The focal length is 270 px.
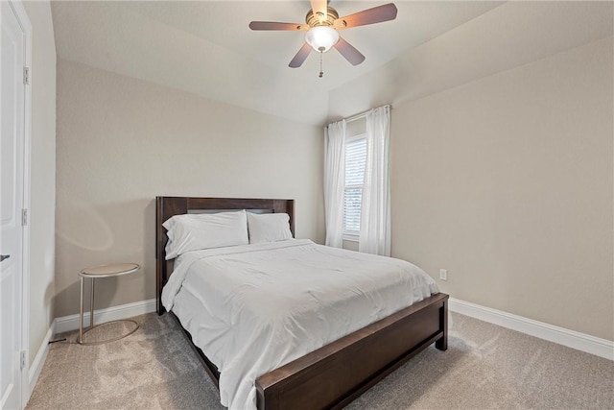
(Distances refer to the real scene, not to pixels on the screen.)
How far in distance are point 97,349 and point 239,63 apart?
2.98 metres

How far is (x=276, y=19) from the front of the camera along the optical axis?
2406mm

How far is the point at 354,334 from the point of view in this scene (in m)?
1.59

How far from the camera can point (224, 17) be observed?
2.36m

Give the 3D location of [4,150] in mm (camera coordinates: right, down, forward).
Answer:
(-1443, -261, 1307)

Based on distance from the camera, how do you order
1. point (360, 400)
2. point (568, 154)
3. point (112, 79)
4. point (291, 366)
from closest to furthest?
point (291, 366)
point (360, 400)
point (568, 154)
point (112, 79)

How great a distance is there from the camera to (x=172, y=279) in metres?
2.43

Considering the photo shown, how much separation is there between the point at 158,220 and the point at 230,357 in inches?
76.5

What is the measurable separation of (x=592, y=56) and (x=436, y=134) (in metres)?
1.31

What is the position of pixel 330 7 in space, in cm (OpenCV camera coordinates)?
(19, -159, 221)

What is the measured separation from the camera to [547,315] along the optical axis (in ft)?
7.95

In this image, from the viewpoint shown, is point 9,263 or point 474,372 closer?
point 9,263

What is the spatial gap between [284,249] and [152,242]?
57.4 inches

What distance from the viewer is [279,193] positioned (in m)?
4.12

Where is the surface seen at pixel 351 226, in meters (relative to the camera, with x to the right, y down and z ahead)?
(0.69, 0.33, 4.27)

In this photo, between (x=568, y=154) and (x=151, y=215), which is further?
(x=151, y=215)

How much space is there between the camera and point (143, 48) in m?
2.61

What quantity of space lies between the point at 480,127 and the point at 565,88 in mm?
677

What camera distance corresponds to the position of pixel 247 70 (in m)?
3.15

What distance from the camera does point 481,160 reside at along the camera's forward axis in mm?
2840

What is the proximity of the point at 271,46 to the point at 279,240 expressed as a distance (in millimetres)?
2110

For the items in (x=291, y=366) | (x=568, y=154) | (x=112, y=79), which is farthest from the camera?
(x=112, y=79)
